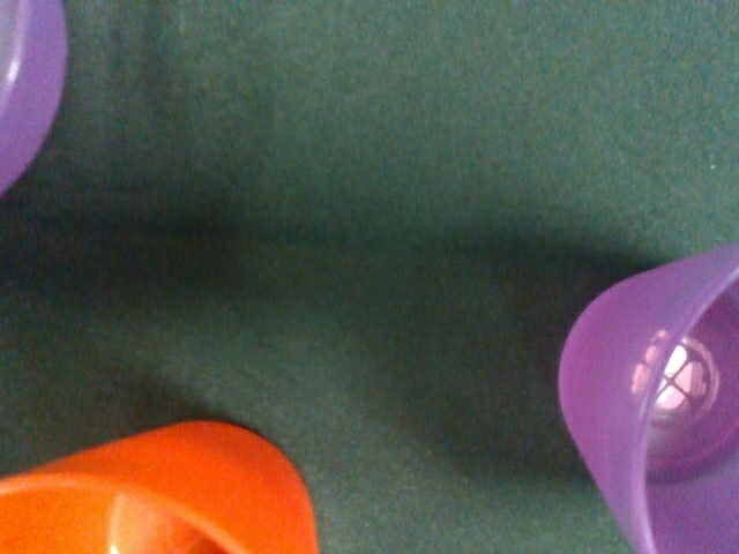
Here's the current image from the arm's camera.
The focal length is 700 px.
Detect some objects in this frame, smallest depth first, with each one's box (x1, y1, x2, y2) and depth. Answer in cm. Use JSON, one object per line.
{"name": "orange plastic cup", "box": [0, 422, 319, 554], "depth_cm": 11.1}
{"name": "purple plastic cup", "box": [559, 244, 739, 554], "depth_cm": 11.6}
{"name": "purple plastic cup", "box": [0, 0, 67, 195], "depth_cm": 14.7}

